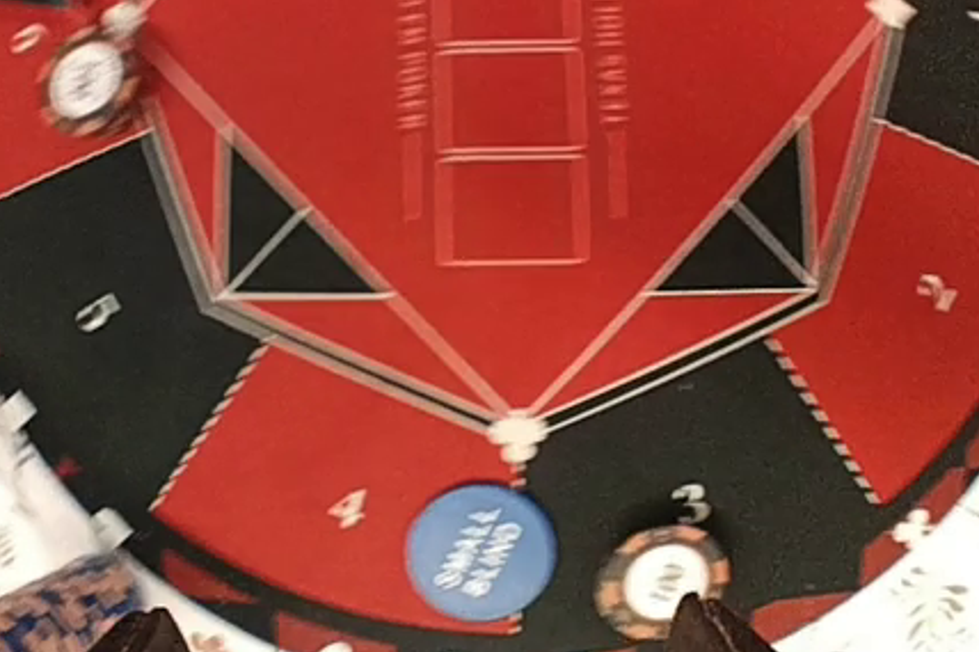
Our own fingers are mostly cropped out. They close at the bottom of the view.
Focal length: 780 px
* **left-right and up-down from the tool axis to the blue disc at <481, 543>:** 0.9 inches right; 4.0 inches down
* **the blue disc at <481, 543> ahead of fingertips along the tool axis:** 4.6 inches
